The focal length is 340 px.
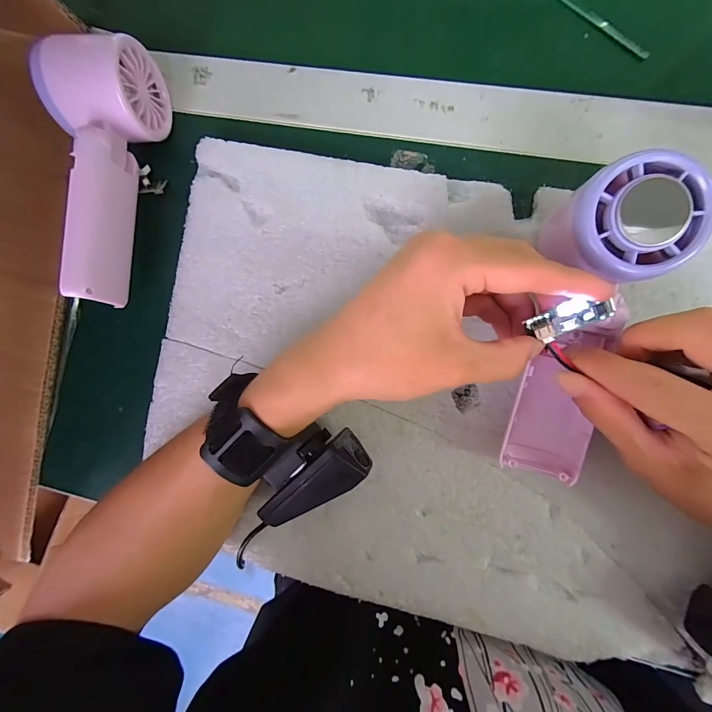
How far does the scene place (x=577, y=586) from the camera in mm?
205

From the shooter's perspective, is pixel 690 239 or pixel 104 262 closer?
pixel 690 239

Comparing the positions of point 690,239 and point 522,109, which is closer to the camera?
point 690,239

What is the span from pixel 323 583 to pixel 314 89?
0.340 m

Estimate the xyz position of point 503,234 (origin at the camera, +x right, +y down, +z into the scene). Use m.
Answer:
(0.092, -0.077, 0.212)

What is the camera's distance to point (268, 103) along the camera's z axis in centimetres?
24.1

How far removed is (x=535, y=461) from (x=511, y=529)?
0.162ft

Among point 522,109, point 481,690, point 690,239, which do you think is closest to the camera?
point 690,239

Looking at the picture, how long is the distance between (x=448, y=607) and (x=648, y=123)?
326mm

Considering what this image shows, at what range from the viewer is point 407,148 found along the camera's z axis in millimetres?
229

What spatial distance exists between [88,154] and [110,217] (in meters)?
0.035

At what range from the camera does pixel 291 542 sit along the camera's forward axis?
230 mm

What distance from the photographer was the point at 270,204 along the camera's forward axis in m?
0.227

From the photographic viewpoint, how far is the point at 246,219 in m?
0.229

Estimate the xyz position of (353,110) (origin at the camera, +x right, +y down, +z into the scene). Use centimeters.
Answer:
(-0.1, -16.8, 23.1)

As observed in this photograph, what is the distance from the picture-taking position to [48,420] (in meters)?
0.263

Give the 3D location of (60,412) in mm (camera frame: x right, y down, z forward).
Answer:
(-231, 44, 264)

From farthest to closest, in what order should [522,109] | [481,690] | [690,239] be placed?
[522,109]
[481,690]
[690,239]

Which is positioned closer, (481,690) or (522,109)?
(481,690)

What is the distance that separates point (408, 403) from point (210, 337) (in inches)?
5.66

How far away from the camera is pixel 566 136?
21.4cm

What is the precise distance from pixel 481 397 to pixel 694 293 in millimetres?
134

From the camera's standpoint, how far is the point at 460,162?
0.225 metres
